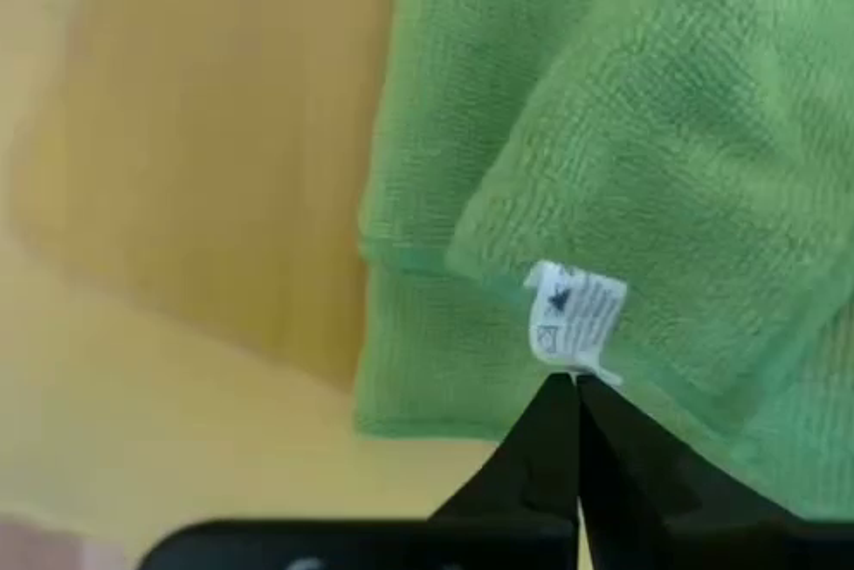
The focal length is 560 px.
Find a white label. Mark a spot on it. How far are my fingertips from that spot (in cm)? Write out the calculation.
Where the fingertips would meet: pixel (565, 405), depth ≈ 10.9 cm
White label: pixel (572, 322), depth ≈ 10.7 cm
Ahead = object depth - fingertip depth = 10.7 - 10.9 = -0.2 cm
Right of the fingertips ≈ 0.1 cm
Down from the fingertips ≈ -1.6 cm
Total distance = √(ahead² + right² + down²) = √((-0.2)² + 0.1² + (-1.6)²) = 1.6 cm
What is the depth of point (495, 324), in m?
0.12
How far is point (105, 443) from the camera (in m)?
0.14
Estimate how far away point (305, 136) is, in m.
0.13
